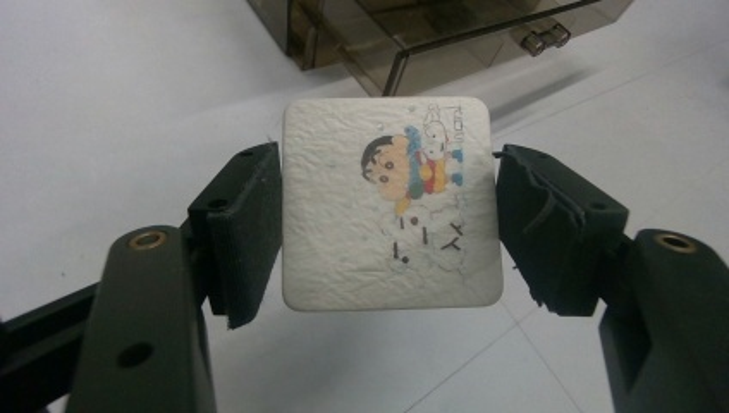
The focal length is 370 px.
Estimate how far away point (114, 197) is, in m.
0.161
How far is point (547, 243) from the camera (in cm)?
8.4
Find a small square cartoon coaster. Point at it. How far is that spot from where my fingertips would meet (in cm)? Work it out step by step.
Where the fingertips would meet: at (381, 190), depth ≈ 10.8 cm
Small square cartoon coaster: at (391, 229), depth ≈ 10.3 cm
Forward = object depth − fingertip depth = 10.3 − 10.8 = -0.5 cm
Right of the fingertips ≈ 0.3 cm
Down from the fingertips ≈ 1.1 cm
Total distance = √(forward² + right² + down²) = √((-0.5)² + 0.3² + 1.1²) = 1.2 cm
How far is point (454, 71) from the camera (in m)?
0.195
